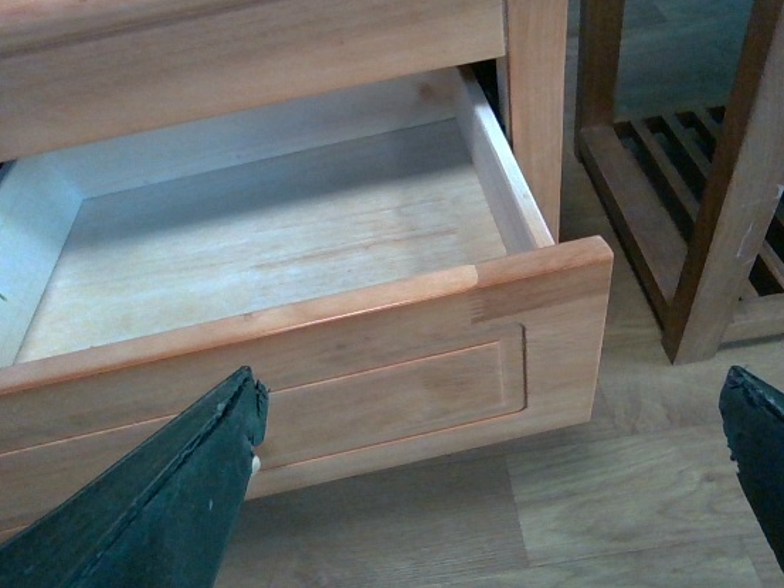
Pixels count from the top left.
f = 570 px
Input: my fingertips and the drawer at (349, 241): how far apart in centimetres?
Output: 32.1
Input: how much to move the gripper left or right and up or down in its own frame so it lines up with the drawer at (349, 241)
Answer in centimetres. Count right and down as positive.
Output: -7.0, 12.8
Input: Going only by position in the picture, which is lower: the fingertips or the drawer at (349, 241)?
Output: the fingertips
